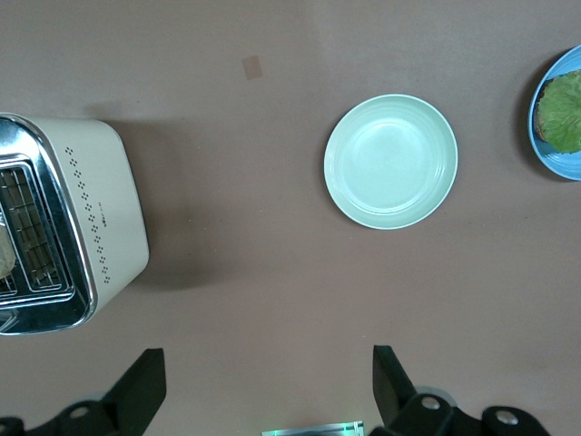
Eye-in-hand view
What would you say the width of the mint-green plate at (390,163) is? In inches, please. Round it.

~8 inches

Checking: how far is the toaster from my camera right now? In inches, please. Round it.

~18 inches

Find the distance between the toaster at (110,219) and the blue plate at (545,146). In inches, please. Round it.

~25 inches

